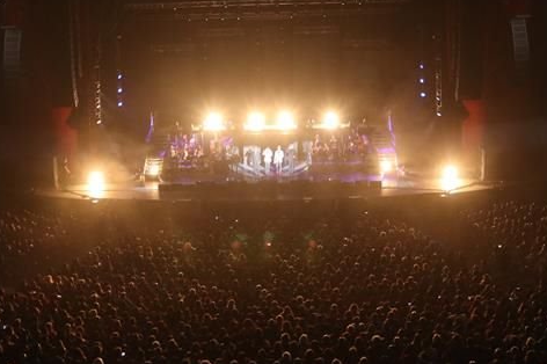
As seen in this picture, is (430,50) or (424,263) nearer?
(424,263)

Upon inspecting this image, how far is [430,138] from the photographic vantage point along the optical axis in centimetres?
2649

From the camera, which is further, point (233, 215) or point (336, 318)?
point (233, 215)

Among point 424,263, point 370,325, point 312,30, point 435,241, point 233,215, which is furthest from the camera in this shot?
point 312,30

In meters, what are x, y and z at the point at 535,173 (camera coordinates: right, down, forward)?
(7.74, -0.26, 24.00)

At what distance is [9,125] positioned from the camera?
81.4 ft

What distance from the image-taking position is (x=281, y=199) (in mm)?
21402

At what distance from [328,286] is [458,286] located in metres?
1.89

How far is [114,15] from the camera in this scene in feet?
82.5

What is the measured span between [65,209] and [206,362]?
13.7 m

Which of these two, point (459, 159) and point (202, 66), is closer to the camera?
point (459, 159)

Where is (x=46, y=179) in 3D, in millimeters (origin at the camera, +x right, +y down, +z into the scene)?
(-6739, -85, 24044)

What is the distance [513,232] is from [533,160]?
868 cm

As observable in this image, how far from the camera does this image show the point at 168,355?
9.43 m

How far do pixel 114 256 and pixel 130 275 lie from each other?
5.31ft

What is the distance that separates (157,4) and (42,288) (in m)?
14.6

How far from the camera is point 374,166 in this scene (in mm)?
26296

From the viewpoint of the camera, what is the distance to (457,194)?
864 inches

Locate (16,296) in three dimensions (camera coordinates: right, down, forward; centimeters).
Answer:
(-390, 173, 1229)

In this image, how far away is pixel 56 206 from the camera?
21.9 metres

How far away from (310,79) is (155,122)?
621 cm

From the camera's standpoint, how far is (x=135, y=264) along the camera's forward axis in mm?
13926

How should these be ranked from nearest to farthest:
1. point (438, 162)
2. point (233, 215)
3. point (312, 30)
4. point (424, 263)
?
point (424, 263) → point (233, 215) → point (438, 162) → point (312, 30)
